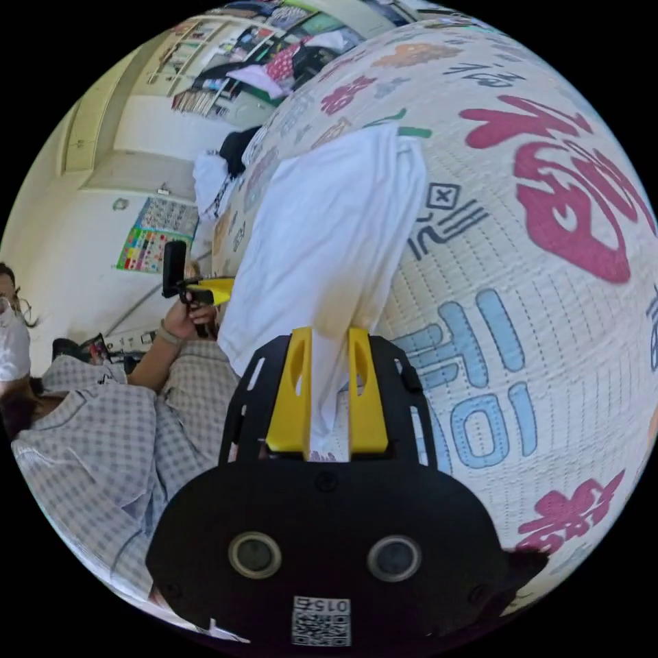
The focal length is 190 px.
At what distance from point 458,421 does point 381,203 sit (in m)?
0.19

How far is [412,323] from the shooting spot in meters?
0.14

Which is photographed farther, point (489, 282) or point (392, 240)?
point (392, 240)

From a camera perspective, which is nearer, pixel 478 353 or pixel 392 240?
pixel 478 353

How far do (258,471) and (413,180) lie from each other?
212mm

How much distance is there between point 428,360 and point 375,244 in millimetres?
106

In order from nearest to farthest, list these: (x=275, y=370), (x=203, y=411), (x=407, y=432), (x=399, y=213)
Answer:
(x=407, y=432)
(x=275, y=370)
(x=399, y=213)
(x=203, y=411)

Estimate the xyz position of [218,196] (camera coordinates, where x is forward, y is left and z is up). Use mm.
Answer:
(569, 438, 545)

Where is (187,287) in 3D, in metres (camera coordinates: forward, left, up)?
(0.311, 0.280, 0.092)

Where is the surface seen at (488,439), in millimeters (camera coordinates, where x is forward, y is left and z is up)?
(93, -109, -72)

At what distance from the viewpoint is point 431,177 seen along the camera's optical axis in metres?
0.12

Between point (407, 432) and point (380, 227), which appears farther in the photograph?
point (380, 227)

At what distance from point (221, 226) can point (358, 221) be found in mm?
677

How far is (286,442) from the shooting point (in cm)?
6.0

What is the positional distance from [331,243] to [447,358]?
0.15 metres

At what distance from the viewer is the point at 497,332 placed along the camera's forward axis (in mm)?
94

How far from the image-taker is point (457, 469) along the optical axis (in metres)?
0.10

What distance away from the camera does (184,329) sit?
0.39 metres

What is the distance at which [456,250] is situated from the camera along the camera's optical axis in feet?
0.36

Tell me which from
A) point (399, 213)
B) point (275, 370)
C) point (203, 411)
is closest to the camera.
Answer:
point (275, 370)

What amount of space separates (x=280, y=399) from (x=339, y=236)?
16.3 centimetres

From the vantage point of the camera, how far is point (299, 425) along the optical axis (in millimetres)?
65

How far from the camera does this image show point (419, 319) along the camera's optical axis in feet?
0.44
